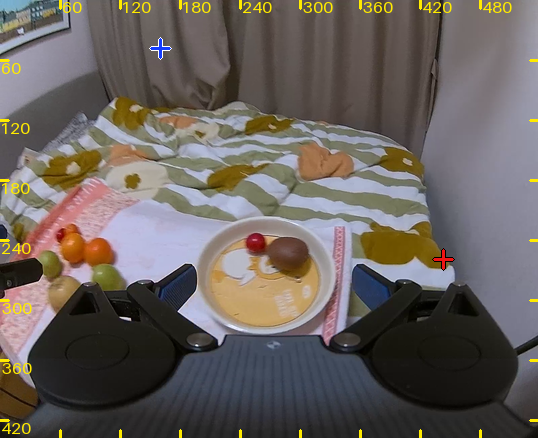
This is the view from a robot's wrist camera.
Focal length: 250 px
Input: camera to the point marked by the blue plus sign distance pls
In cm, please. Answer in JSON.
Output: {"estimate_cm": 116.2}
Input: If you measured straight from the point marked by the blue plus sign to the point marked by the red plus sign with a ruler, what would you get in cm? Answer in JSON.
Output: {"estimate_cm": 164.8}
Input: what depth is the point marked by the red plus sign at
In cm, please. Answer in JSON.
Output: {"estimate_cm": 46.7}
